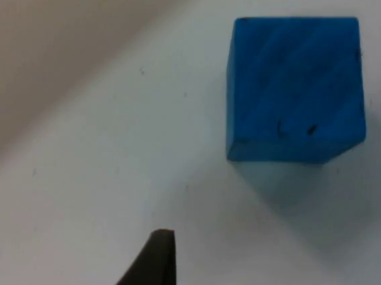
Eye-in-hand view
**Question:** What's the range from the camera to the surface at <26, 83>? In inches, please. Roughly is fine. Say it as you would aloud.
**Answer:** eight inches

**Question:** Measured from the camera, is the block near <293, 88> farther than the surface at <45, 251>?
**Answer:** no

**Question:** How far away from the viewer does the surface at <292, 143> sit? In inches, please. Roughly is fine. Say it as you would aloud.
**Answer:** six inches

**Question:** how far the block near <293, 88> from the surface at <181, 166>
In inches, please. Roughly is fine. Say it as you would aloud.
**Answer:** three inches

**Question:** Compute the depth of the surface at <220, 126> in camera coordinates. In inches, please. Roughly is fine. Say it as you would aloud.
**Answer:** eight inches

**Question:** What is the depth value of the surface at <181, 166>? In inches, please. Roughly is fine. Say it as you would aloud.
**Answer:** eight inches

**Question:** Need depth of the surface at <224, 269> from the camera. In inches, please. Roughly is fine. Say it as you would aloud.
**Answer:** seven inches

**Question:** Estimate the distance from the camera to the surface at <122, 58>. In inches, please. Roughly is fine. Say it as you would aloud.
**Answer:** eight inches

